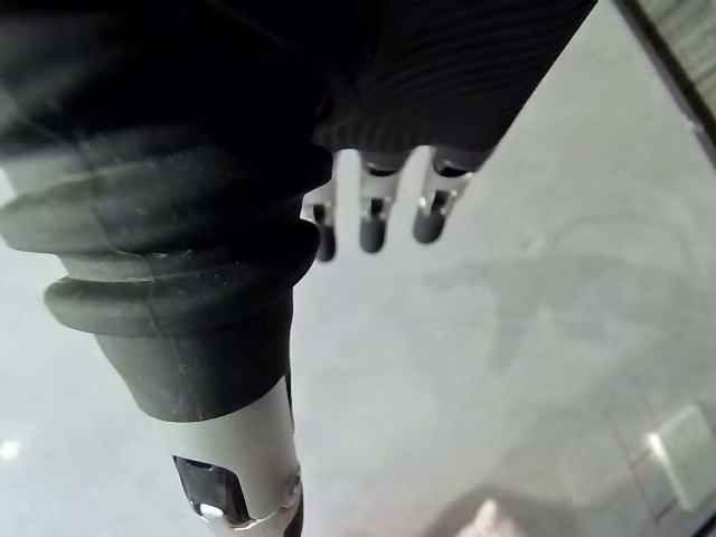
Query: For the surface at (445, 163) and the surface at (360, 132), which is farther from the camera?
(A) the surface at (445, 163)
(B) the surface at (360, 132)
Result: (A)
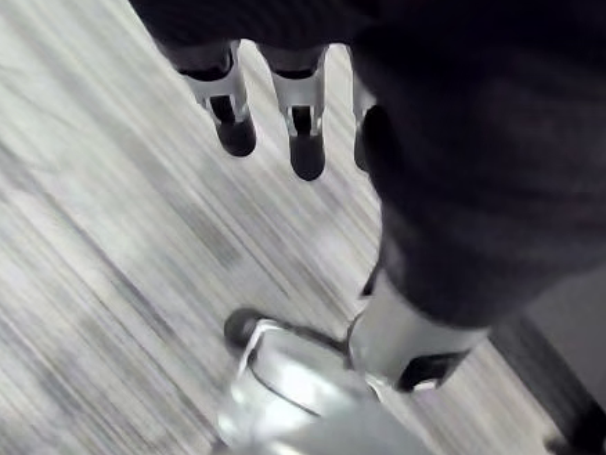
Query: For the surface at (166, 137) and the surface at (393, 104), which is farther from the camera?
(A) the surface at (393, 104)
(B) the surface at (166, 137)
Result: (B)
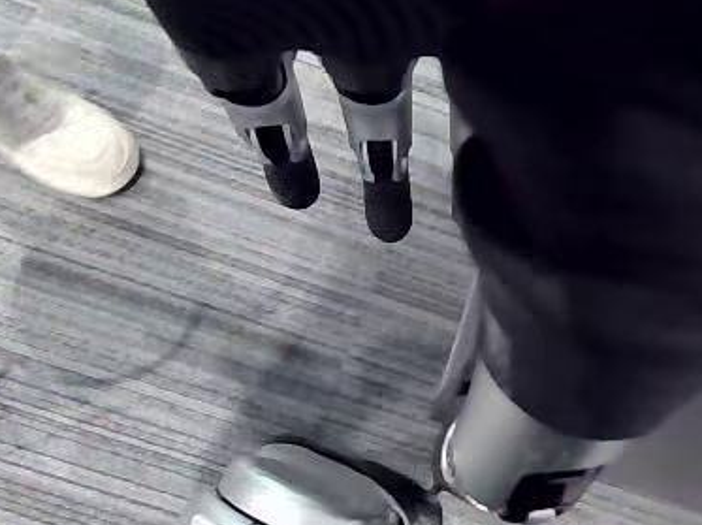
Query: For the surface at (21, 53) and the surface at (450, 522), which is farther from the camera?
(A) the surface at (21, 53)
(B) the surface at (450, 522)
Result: (A)
